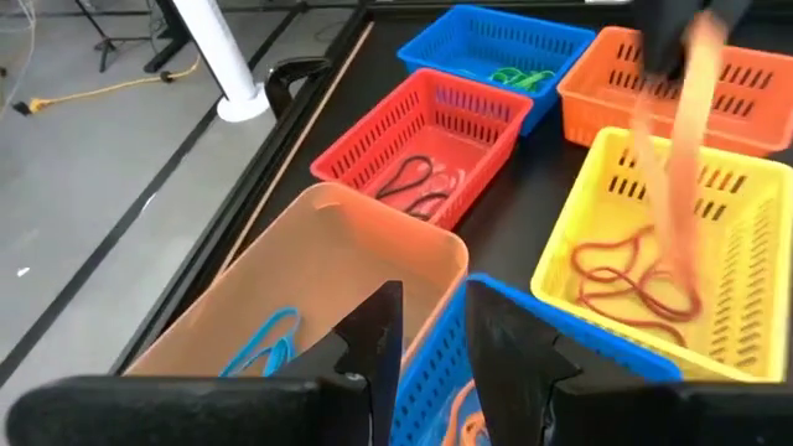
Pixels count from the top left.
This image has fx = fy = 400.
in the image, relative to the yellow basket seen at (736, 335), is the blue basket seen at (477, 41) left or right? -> Left.
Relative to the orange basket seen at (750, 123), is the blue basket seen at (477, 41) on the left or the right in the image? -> Left.
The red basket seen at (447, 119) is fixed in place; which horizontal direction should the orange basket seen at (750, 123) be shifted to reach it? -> Left.
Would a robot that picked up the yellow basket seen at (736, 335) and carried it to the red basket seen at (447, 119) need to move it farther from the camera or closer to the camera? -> Farther.
